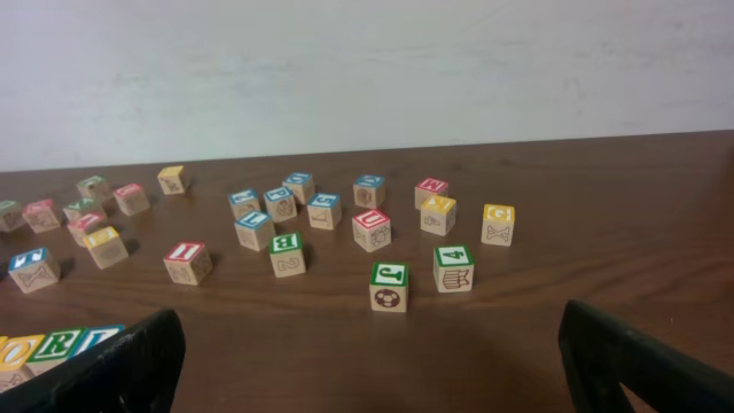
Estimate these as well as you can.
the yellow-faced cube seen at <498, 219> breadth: 2.9 cm
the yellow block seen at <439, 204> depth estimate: 40.5 cm
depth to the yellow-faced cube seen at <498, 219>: 37.6 cm
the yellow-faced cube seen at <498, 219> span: 4.1 cm
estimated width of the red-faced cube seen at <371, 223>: 3.9 cm
